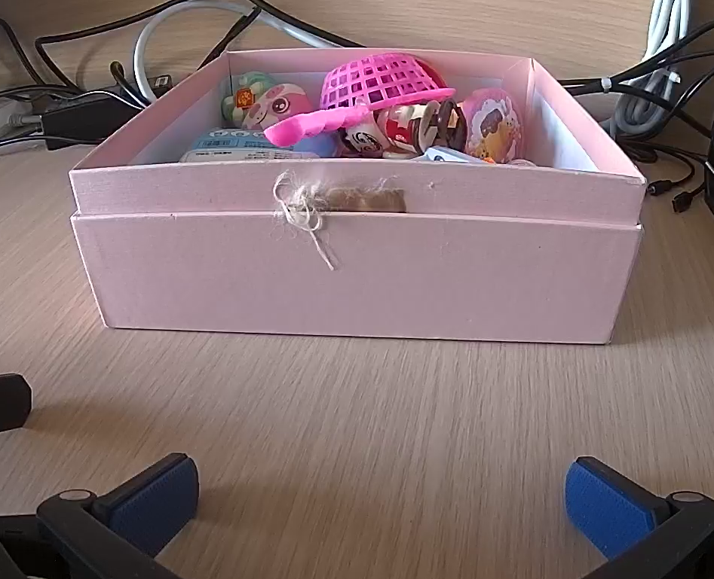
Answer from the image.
Is the distance from the camera to point (94, 321) greater than the distance to point (247, 123)? No
What's the depth of point (430, 303) in this frame, in cm? Leave out the unit. 19.0
What is the distance between the camera and point (309, 25), in cm? Leave out the unit. 37.0
